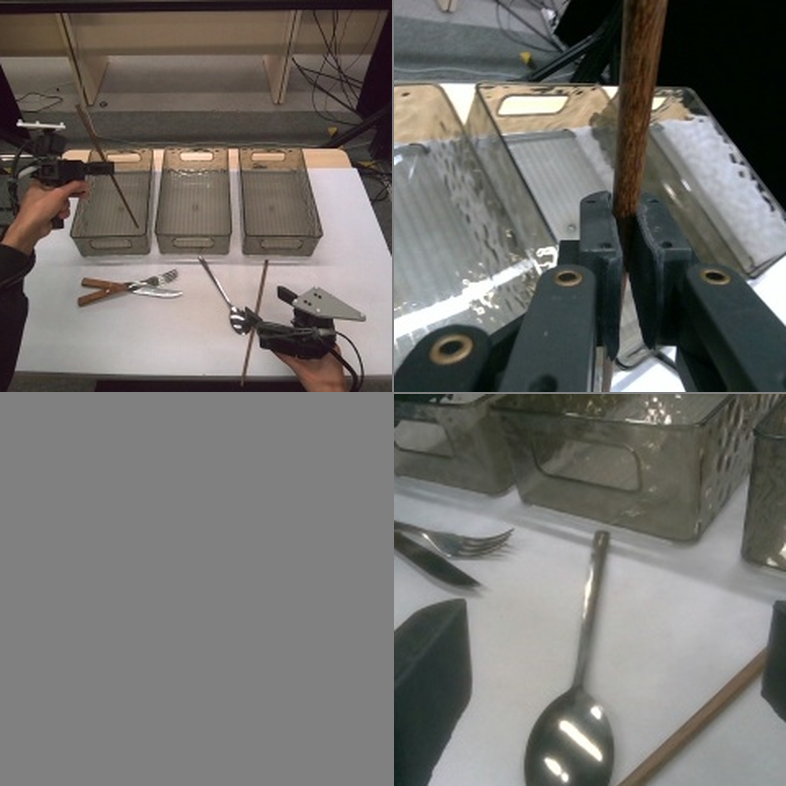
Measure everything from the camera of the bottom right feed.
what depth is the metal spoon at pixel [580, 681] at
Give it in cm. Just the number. 19.9
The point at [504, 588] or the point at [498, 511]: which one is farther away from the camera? point at [498, 511]
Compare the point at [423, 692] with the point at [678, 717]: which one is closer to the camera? point at [423, 692]
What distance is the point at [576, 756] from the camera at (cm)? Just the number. 16.9
